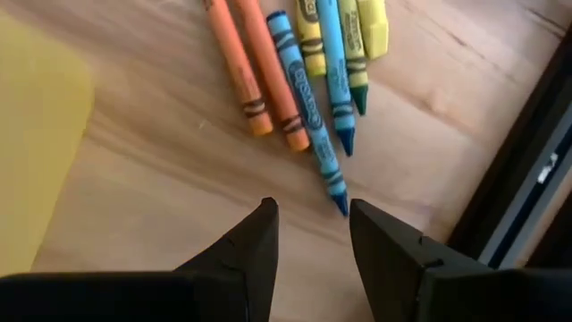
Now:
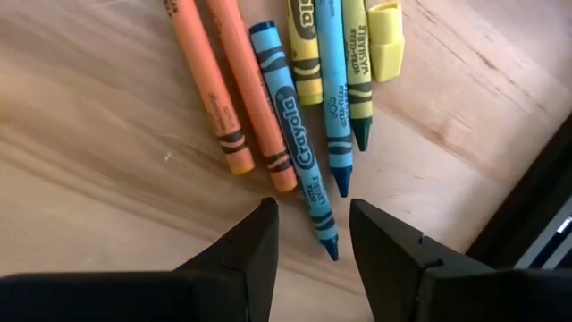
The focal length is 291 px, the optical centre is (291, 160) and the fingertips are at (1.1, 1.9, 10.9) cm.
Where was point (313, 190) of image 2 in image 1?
[322, 149]
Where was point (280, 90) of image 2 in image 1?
[292, 63]
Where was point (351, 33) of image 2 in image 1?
[346, 17]
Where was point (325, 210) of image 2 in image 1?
[334, 167]
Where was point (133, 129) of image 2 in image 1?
[175, 102]
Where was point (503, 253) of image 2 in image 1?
[492, 209]
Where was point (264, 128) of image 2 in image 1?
[280, 95]
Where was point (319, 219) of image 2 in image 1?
[329, 175]
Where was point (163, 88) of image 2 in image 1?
[199, 68]
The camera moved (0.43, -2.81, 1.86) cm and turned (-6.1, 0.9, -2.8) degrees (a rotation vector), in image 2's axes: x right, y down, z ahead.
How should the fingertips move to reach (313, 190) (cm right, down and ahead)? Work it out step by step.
In image 1: (322, 149)
Lens distortion: small
With the camera's turn undone = (322, 149) rotated by (6.1, -0.9, 2.8) degrees = (319, 119)
Shift in y = 119 - 190 = -71 px
Pixels from centre = 119 - 160 = -41 px
Depth = (focal length · move down - pixels from centre · move ahead) / shift = (291 · (-2.81) - (-41) · 1.86) / (-71) = (-817.71 - (-76.26)) / (-71) = -741.45 / (-71) = 10.4 cm
Right of the camera = (x - centre x) · depth / focal length = (313 - 291) · 10.4 / 291 = 0.8 cm
Down from the camera = (y - centre y) · depth / focal length = (190 - 160) · 10.4 / 291 = 1.1 cm
Offset = (right, down, depth) - fingertips = (0.8, 1.1, 10.4) - (1.1, 1.9, 10.9) = (-0.3, -0.8, -0.5) cm
Would closing now pinch that exact spot? yes
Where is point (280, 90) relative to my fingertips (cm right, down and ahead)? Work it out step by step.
In image 1: (292, 63)
Lens distortion: small
With the camera's turn undone = (292, 63) rotated by (6.1, -0.9, 2.8) degrees = (293, 27)
Shift in y = 27 - 90 = -63 px
Pixels from centre = 27 - 160 = -133 px
Depth = (focal length · move down - pixels from centre · move ahead) / shift = (291 · (-2.81) - (-133) · 1.86) / (-63) = (-817.71 - (-247.38)) / (-63) = -570.33 / (-63) = 9.1 cm
Right of the camera = (x - centre x) · depth / focal length = (280 - 291) · 9.1 / 291 = -0.3 cm
Down from the camera = (y - centre y) · depth / focal length = (90 - 160) · 9.1 / 291 = -2.2 cm
Offset = (right, down, depth) - fingertips = (-0.3, -2.2, 9.1) - (1.1, 1.9, 10.9) = (-1.4, -4.1, -1.8) cm
Would closing now pinch that exact spot? no
